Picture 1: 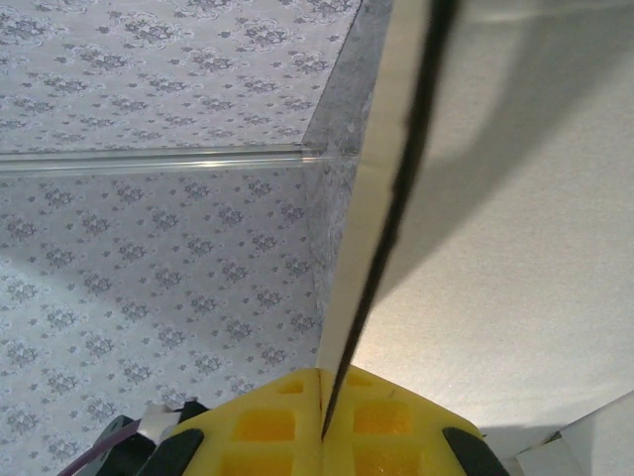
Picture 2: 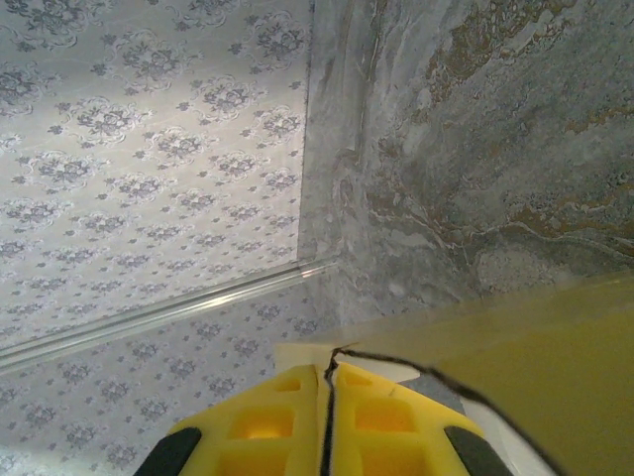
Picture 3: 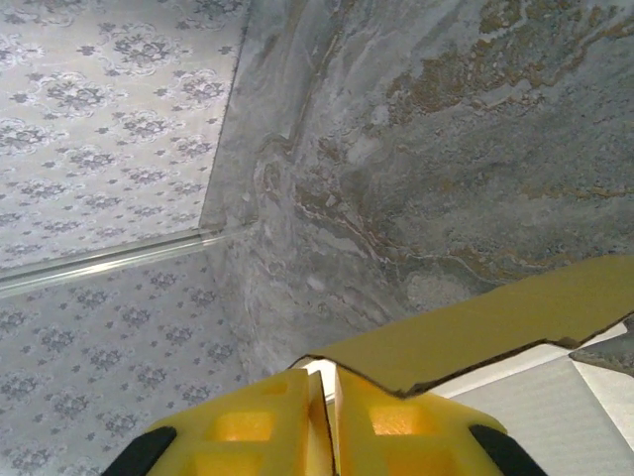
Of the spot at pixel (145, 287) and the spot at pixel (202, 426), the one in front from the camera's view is the spot at pixel (202, 426).
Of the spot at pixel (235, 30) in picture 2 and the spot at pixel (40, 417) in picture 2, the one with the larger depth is the spot at pixel (40, 417) in picture 2.
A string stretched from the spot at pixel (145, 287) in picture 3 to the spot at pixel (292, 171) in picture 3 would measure 53.6 cm.
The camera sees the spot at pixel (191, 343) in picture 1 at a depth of 75.7 cm.
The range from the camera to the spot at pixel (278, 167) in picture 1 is 83.8 cm.
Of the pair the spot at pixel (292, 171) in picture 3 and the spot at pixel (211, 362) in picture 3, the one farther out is the spot at pixel (211, 362) in picture 3.
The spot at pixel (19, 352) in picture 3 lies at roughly 65.2 cm from the camera.
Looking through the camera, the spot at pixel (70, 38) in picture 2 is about 33.0 cm away.
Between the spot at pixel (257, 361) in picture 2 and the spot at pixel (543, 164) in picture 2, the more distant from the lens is the spot at pixel (257, 361) in picture 2.
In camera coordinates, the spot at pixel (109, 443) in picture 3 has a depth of 64.9 cm.
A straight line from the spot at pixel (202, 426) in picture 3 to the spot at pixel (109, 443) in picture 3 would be 74.4 cm long.
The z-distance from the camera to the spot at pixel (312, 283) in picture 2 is 77.2 cm.
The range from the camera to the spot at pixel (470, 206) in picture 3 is 19.9 cm.
